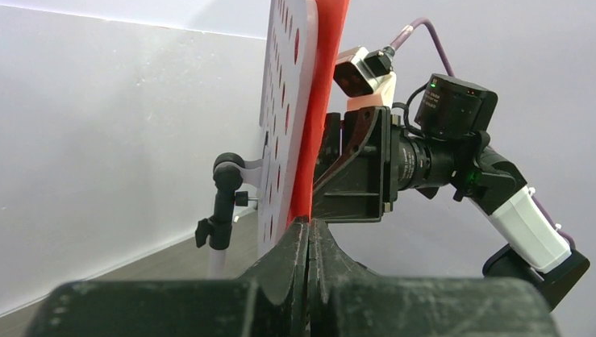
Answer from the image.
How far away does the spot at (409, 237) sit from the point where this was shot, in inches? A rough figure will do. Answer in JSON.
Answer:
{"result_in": 38}
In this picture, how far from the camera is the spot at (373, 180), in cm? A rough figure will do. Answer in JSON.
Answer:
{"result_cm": 31}
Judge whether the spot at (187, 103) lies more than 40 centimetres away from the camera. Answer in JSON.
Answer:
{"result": true}
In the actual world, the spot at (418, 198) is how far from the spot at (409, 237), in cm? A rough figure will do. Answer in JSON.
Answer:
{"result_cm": 12}
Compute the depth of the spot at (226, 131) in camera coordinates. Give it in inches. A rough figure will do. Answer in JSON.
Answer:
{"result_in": 40}
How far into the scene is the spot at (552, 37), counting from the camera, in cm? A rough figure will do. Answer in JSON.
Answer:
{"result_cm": 67}
